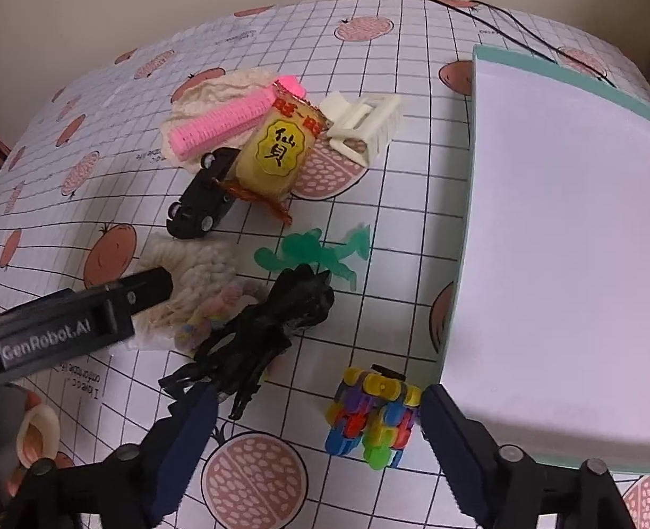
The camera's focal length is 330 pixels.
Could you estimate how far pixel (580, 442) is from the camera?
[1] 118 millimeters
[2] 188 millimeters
1
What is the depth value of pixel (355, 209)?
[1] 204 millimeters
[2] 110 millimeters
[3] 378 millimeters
1
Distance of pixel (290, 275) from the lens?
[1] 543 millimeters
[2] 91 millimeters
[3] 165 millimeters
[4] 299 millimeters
3
